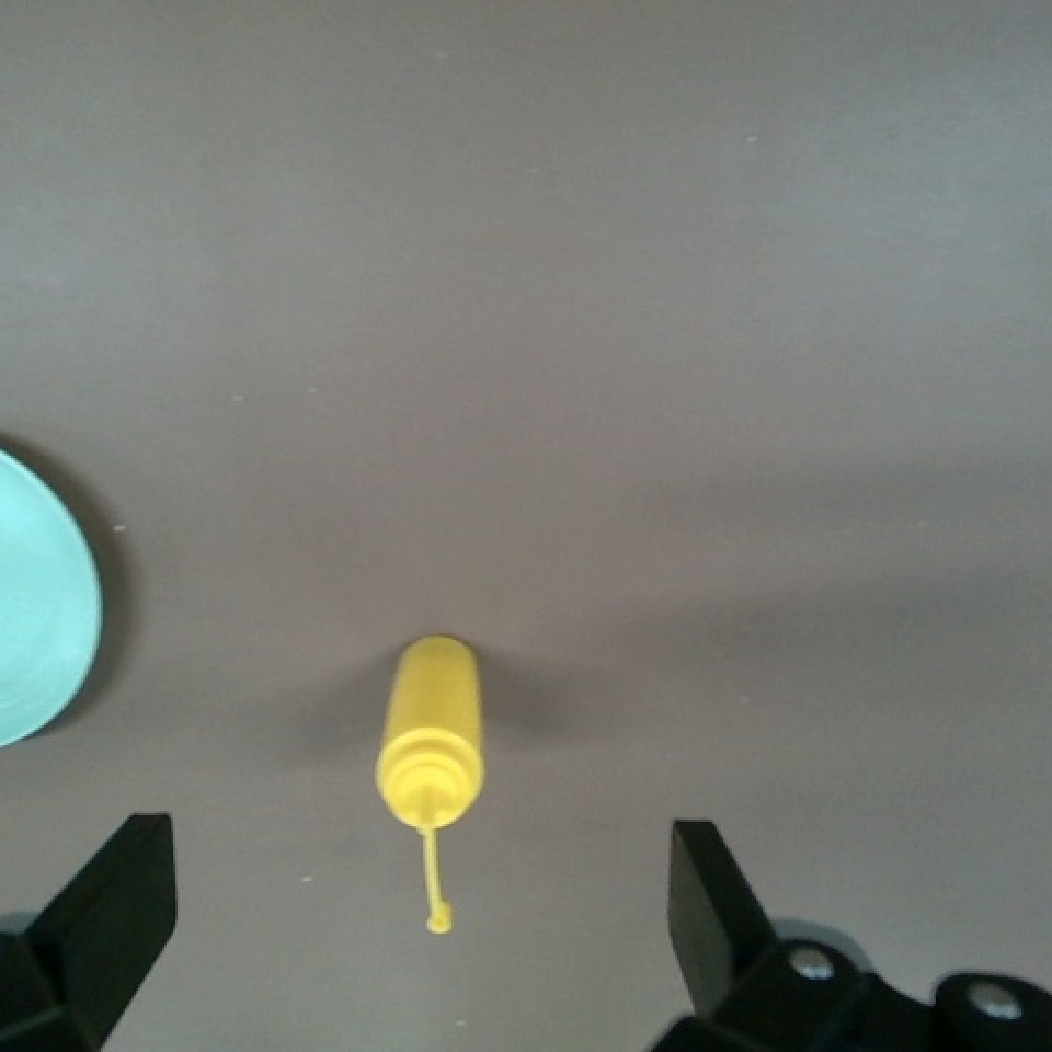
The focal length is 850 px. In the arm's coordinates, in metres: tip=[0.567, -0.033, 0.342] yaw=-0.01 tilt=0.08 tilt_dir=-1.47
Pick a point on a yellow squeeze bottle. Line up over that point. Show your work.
Yellow squeeze bottle: pixel (428, 761)
Spot straight below the gripper: (456, 518)
Error right in the image ≈ -0.011 m
Error up in the image ≈ -0.084 m
Image right, in the arm's axes = (cos(yaw), sin(yaw)) = (cos(-0.01), sin(-0.01)) = (1.000, -0.010)
Image up, in the arm's axes = (-sin(yaw), cos(yaw)) = (0.010, 1.000)
Move = error right × image right + error up × image up = -0.011 × (1.000, -0.010) + (-0.084) × (0.010, 1.000) = (-0.012, -0.084) m
New position = tip + move = (0.567, -0.033) + (-0.012, -0.084) = (0.555, -0.117) m
Distance to move = √((-0.012)² + (-0.084)²) = 0.085 m
Lined up before moving (within 0.02 m)? 0.085 ≥ 0.02, so no
